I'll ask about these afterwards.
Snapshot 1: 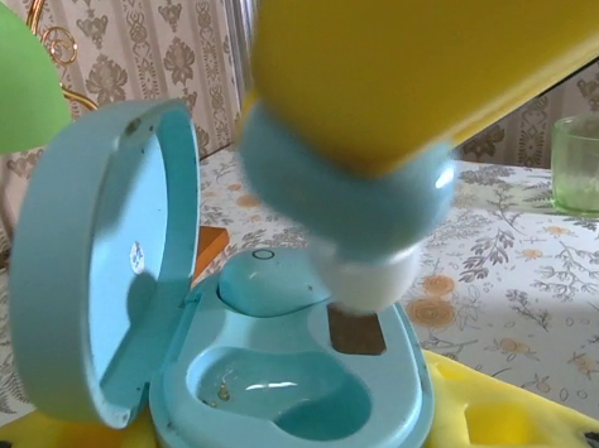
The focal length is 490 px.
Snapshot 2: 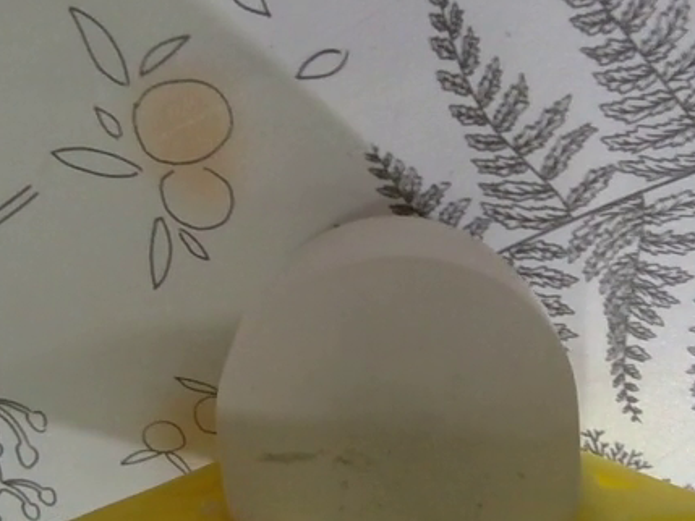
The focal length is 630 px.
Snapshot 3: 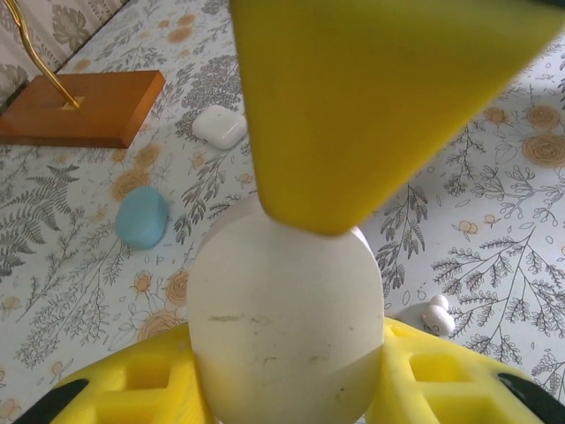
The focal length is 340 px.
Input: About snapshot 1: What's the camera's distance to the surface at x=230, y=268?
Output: Roughly 0.087 m.
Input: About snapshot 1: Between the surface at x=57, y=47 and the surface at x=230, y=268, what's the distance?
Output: About 0.603 m apart.
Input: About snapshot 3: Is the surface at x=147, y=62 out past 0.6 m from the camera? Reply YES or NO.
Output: NO
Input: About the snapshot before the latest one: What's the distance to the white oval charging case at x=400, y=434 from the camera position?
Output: Maybe 0.065 m.
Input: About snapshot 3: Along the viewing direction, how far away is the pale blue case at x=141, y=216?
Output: Maybe 0.309 m.
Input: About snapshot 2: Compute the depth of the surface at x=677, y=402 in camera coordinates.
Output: About 0.094 m from the camera.
